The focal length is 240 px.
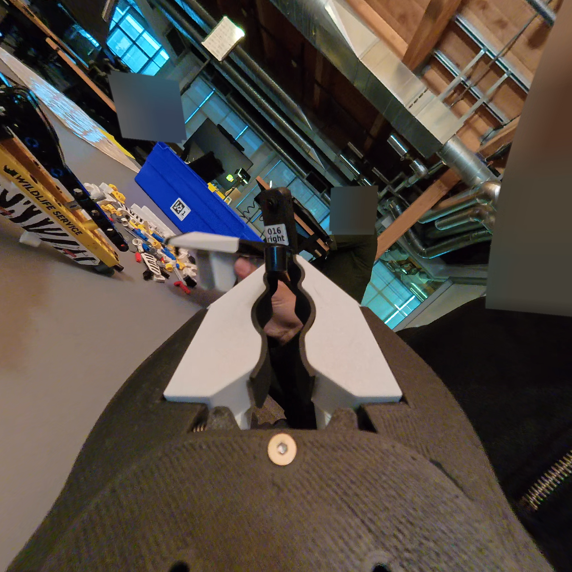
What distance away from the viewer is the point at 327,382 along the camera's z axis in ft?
0.22

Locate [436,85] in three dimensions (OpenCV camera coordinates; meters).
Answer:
(1.709, -2.269, 2.718)

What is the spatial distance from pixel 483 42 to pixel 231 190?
3282 mm

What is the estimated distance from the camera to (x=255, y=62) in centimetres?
435.3

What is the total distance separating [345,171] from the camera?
188.67 inches

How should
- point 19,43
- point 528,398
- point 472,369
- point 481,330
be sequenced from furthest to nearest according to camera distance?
point 19,43, point 481,330, point 472,369, point 528,398

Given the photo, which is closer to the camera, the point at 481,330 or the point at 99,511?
the point at 99,511

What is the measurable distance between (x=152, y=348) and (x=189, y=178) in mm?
414

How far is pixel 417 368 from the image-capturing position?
0.07 m

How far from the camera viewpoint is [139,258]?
259 millimetres

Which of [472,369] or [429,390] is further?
[472,369]

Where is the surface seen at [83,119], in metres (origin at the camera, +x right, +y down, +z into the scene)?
(-0.486, -0.398, 0.575)

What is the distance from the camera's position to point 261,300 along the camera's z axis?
100 millimetres

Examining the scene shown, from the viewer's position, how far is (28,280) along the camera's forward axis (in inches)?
5.57

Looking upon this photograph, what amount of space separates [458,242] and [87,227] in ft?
13.20

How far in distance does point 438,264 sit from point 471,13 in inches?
119.30

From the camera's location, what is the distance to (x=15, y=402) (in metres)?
0.10

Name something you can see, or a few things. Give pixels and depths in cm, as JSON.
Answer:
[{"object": "black cylinder", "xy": [275, 258], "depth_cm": 11.5}]
